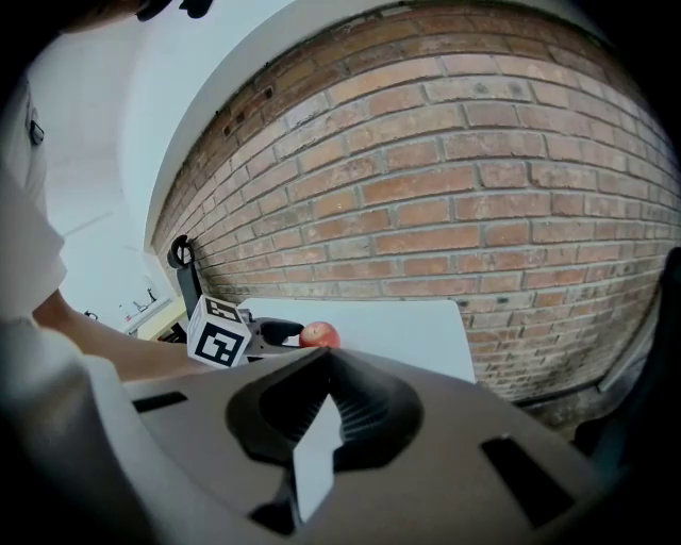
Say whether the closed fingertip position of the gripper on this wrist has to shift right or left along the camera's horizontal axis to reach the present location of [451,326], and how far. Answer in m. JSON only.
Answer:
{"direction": "right", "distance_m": 0.242}

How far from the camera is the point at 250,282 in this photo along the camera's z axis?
0.637 m

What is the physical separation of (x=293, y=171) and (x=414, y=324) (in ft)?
1.494

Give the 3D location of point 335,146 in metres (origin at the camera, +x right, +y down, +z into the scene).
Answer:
(-0.002, -0.266, 0.291)

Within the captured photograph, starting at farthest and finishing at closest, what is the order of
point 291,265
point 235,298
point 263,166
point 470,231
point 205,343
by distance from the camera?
1. point 235,298
2. point 291,265
3. point 263,166
4. point 470,231
5. point 205,343

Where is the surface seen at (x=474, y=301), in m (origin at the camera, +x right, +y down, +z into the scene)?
(0.337, 0.074, 0.322)

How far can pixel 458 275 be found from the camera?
314 mm

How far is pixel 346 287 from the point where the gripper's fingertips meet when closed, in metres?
0.349

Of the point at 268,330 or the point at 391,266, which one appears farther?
the point at 391,266

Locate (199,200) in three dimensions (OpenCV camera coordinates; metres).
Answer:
(-0.598, -0.310, 0.541)

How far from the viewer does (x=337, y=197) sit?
34.4 centimetres

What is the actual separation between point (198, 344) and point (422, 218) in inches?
16.62

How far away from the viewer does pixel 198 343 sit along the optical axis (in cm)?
15.1

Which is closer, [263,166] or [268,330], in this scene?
[268,330]

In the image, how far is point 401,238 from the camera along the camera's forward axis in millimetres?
333

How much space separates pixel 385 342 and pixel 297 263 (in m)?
0.328

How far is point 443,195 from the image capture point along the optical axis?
0.853ft

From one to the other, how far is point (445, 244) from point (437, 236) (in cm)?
2.3

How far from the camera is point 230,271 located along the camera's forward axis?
67.0 cm

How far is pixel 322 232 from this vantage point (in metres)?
0.401

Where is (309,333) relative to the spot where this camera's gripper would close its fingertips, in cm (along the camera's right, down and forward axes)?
(-4.5, 6.2, 17.9)

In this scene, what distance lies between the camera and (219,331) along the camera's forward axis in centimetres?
16.4

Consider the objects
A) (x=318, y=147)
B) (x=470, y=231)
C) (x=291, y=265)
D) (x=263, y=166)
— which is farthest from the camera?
(x=291, y=265)

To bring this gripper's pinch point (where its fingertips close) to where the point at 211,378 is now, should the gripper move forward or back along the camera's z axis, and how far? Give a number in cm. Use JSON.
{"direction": "back", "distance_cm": 5.5}

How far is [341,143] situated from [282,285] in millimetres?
468

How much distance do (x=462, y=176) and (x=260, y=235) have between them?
21.82 inches

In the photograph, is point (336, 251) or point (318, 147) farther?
point (336, 251)
